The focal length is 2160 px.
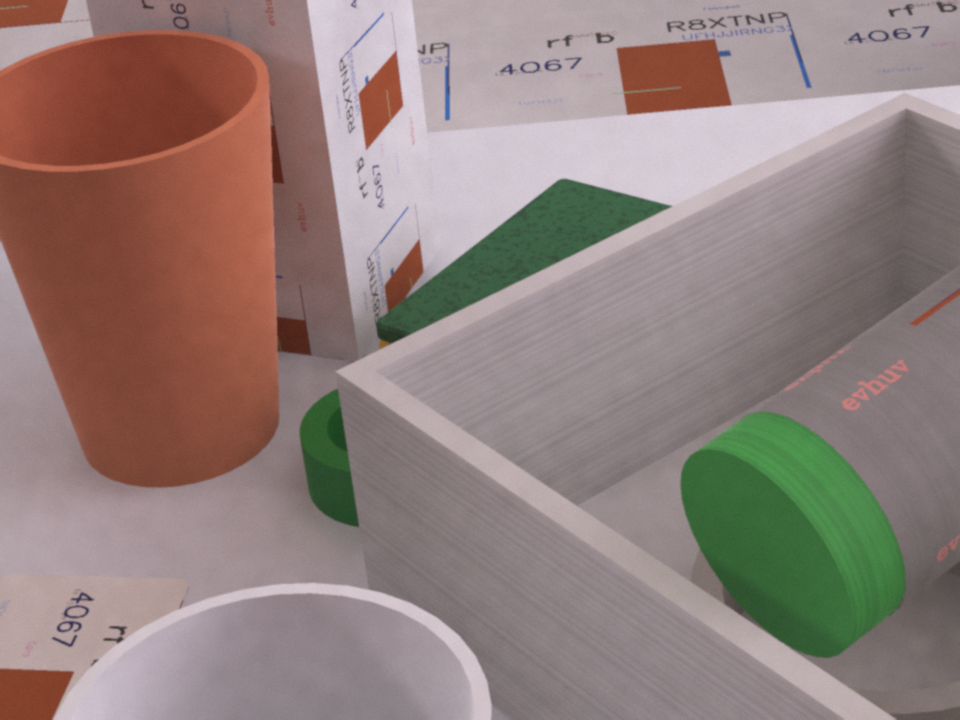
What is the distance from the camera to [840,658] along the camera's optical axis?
52.8cm

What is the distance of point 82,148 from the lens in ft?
2.054

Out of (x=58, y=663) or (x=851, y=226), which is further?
(x=851, y=226)

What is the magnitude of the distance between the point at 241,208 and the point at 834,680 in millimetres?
233

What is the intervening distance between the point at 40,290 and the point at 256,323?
0.199 feet

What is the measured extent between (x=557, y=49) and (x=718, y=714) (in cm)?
192.6

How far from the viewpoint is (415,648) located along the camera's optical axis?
15.90 inches

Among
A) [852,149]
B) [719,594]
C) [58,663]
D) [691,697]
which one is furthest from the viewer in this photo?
[852,149]

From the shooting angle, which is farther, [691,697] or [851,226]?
[851,226]

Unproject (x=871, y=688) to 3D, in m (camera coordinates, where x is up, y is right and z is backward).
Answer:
(-0.079, 0.094, -0.518)

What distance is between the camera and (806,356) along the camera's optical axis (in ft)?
2.058

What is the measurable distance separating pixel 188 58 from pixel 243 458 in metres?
0.116

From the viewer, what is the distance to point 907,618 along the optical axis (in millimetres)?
538

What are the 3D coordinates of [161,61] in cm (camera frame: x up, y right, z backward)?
(8.6, -9.1, -61.9)

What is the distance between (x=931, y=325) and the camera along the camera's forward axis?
456 millimetres

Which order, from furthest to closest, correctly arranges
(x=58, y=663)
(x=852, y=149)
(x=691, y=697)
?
(x=852, y=149) → (x=58, y=663) → (x=691, y=697)

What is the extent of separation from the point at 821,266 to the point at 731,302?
0.035 meters

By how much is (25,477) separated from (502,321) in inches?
6.65

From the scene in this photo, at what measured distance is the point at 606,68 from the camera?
7.466ft

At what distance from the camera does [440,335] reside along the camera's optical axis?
0.533 m

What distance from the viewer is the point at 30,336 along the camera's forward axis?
2.282ft

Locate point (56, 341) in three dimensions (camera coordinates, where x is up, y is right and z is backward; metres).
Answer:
(0.005, -0.117, -0.595)
